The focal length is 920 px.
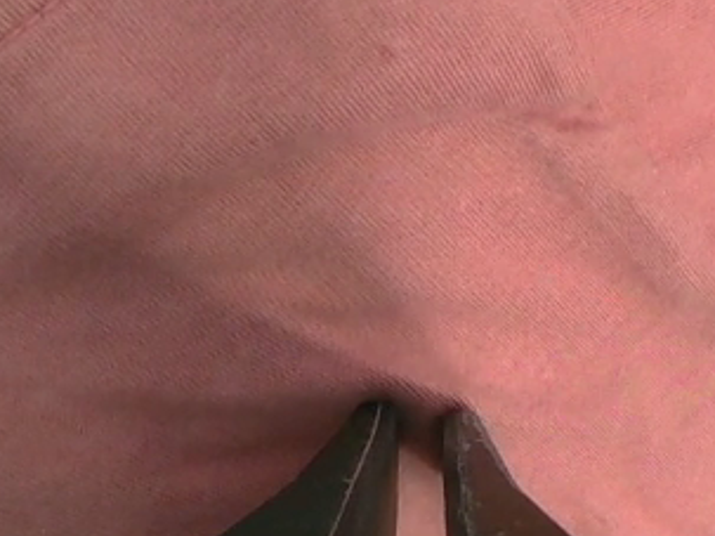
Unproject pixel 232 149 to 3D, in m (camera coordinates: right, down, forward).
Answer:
(-0.017, -0.017, 0.132)

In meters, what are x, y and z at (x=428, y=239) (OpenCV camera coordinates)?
(0.011, -0.004, 0.144)

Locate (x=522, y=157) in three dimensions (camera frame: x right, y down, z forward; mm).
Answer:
(27, -18, 146)

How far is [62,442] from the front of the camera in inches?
5.71

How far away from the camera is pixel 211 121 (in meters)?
0.129

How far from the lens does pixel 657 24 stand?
5.71 inches

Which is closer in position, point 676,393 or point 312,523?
point 312,523

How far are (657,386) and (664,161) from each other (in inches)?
1.81

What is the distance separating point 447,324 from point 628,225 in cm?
3.6

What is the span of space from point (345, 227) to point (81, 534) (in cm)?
6.4

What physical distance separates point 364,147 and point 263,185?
0.052 feet

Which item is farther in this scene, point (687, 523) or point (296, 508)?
point (687, 523)

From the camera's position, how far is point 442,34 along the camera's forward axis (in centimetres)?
13.2

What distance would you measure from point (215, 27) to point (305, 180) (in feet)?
0.083

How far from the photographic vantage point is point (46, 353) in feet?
0.457

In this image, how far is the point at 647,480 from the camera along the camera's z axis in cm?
18.1

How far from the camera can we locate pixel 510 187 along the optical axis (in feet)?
0.483

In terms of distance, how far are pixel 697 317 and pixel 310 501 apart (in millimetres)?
98

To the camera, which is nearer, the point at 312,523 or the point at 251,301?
the point at 312,523

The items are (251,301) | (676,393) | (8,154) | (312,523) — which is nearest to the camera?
(312,523)

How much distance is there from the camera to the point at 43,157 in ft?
0.403

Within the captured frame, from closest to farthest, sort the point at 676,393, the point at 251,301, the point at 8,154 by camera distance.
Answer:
the point at 8,154
the point at 251,301
the point at 676,393

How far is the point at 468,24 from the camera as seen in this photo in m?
0.132
